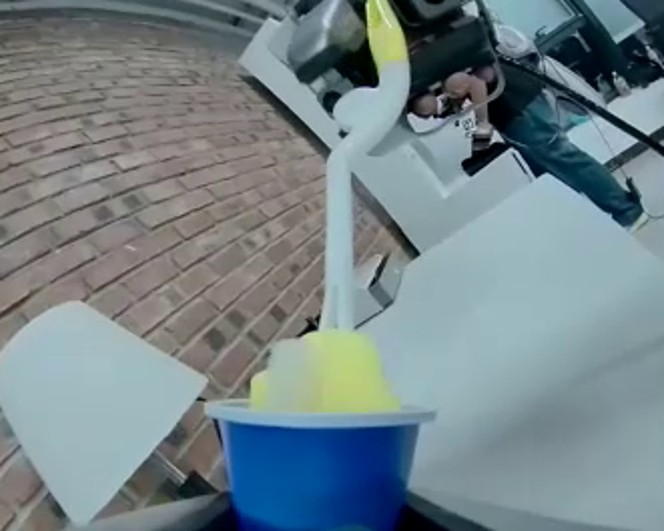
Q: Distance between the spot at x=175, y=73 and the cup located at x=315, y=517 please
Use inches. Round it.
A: 58 inches
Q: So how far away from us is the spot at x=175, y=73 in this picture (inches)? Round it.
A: 43 inches
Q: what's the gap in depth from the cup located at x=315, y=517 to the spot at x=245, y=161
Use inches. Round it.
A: 38 inches
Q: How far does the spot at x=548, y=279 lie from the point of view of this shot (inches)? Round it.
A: 14 inches
